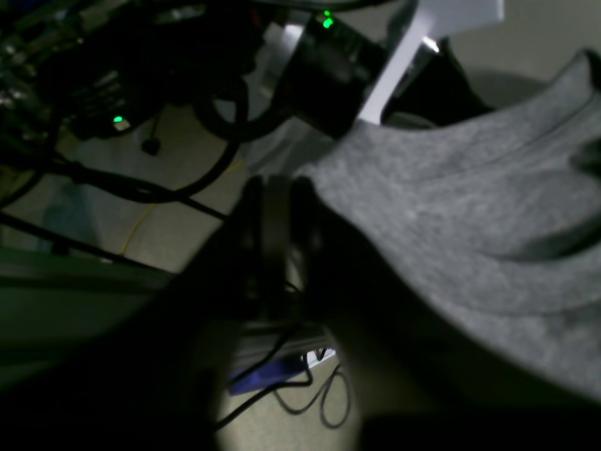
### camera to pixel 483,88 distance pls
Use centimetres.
26.5cm

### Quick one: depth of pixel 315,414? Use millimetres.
998mm

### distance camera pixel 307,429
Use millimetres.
998mm

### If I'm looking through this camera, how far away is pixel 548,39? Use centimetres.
25.4cm

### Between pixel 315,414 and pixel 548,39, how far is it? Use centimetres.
102.3cm

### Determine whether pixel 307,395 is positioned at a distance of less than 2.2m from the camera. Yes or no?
yes

